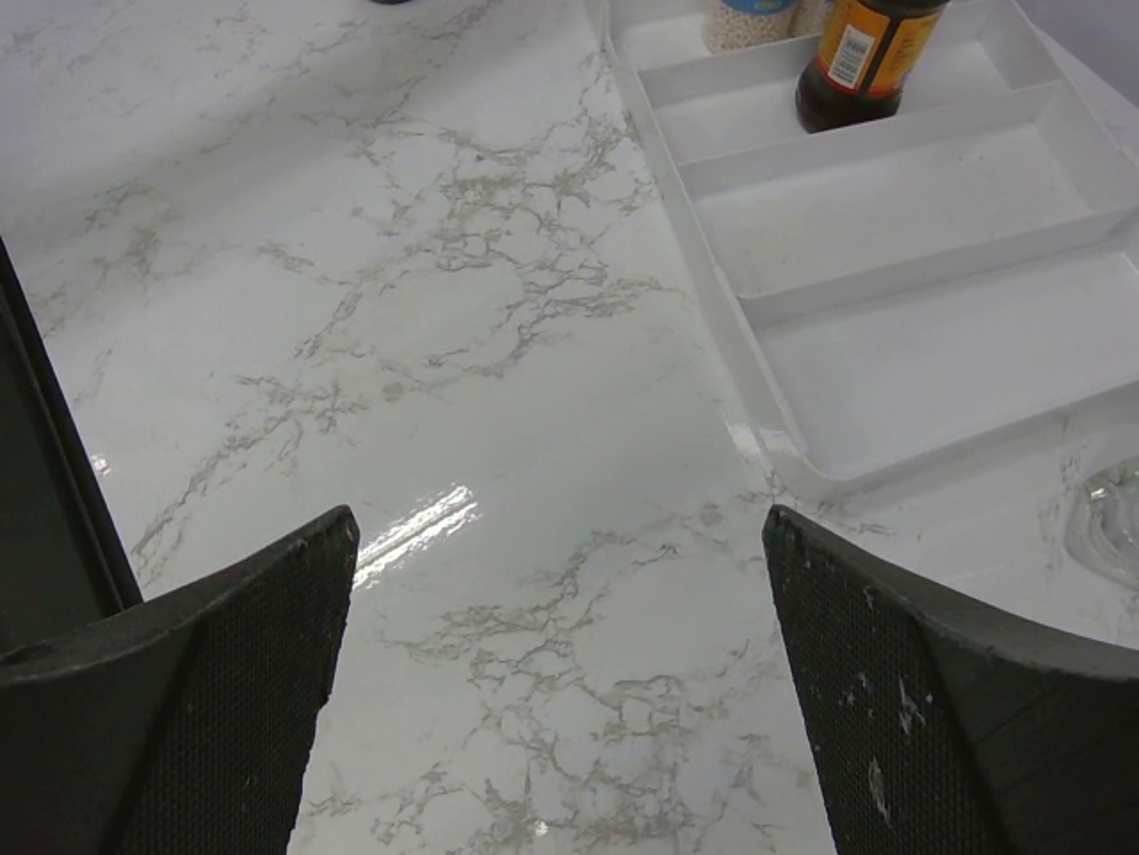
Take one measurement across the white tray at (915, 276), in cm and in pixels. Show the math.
Physical size ≈ 27.3 cm
Edges: (687, 259), (1087, 107)
Size in the image = √((1087 − 687)² + (259 − 107)²) = 428 px
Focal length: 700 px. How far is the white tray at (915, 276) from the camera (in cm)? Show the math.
Depth = focal length × physical size ÷ size in the image = 700 × 27.3 ÷ 428 = 44.6 cm
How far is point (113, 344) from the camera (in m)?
0.422
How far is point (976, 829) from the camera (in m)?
0.074
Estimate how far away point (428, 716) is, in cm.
34.3
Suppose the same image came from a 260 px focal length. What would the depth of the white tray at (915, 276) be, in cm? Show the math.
Depth = focal length × physical size ÷ size in the image = 260 × 27.3 ÷ 428 = 16.6 cm
